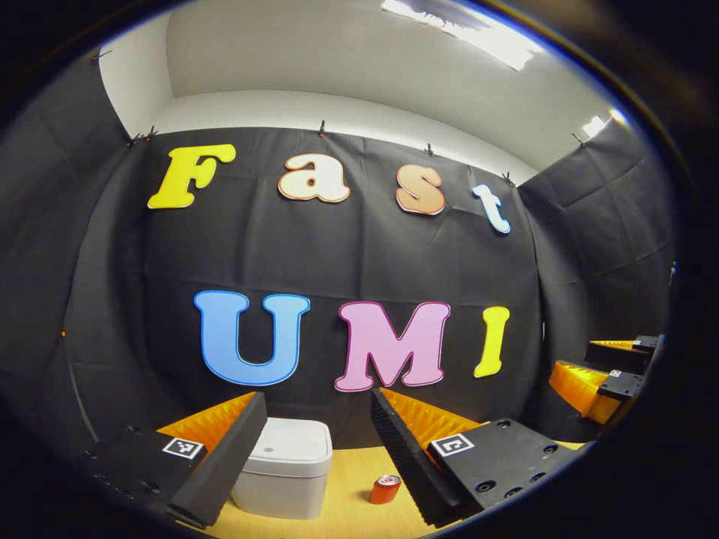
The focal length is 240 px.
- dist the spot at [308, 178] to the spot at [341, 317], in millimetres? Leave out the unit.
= 507
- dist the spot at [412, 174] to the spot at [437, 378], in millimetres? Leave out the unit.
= 824
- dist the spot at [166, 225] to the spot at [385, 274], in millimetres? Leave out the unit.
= 722
